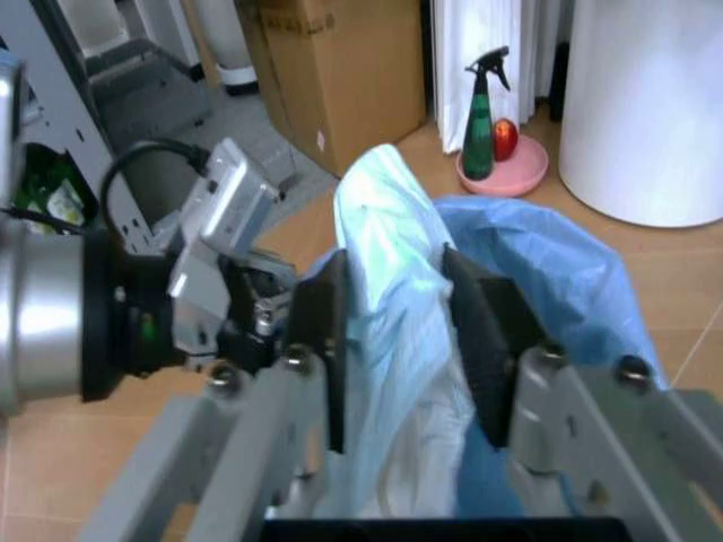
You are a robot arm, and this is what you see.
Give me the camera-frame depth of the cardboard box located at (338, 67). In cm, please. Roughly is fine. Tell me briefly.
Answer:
I'd say 90 cm.
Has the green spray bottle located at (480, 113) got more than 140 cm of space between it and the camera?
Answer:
Nope.
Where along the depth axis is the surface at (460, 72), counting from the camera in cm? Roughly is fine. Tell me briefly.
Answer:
Depth: 89 cm.
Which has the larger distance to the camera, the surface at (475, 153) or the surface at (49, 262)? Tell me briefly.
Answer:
Looks like the surface at (475, 153).
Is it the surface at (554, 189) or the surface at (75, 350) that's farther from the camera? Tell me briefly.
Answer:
The more distant is the surface at (554, 189).
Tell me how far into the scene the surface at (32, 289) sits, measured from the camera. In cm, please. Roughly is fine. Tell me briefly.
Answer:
Its depth is about 15 cm.
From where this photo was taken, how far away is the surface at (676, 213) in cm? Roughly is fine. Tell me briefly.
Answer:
Somewhere near 66 cm.
